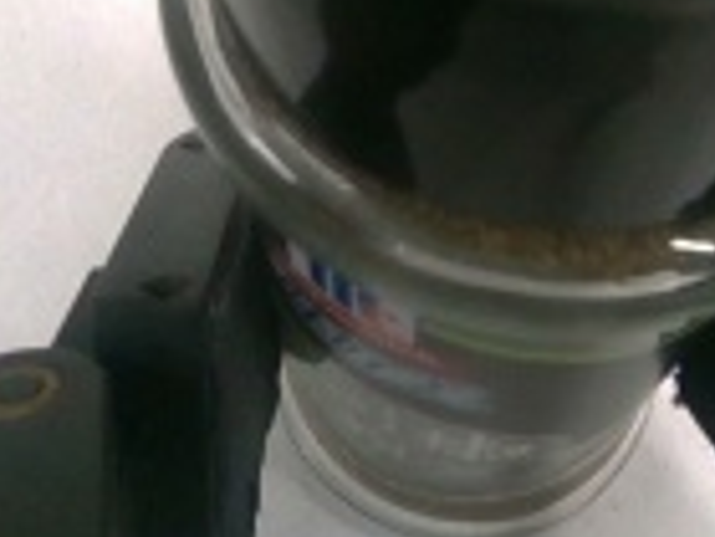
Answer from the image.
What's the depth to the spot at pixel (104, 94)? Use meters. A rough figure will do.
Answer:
Roughly 0.14 m.
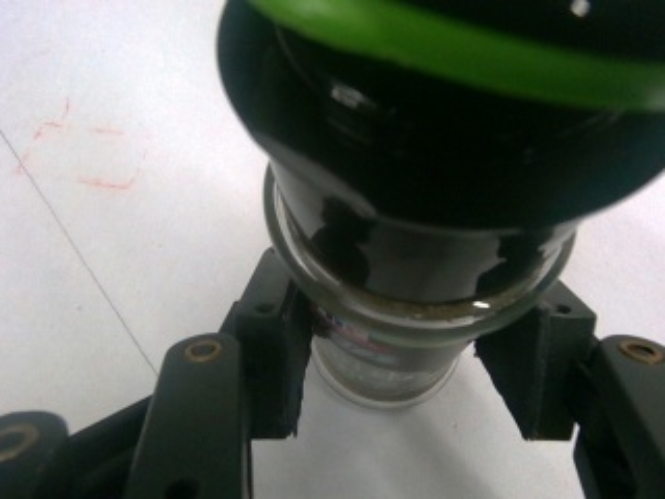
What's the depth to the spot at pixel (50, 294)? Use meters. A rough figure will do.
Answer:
Roughly 0.14 m.
